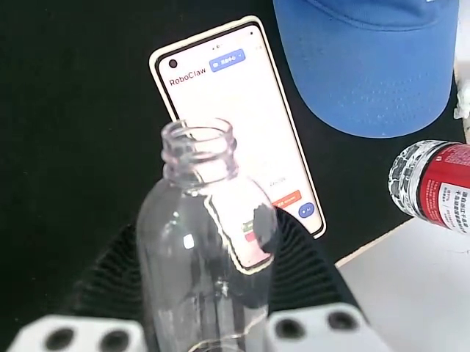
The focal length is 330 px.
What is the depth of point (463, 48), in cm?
26.4
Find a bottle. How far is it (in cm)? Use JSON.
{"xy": [199, 212], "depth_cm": 10.8}
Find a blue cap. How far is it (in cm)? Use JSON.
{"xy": [367, 59], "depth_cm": 21.9}
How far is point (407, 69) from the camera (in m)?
0.226
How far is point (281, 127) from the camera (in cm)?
22.7
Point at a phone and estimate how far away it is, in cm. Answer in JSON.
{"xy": [235, 96], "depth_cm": 21.3}
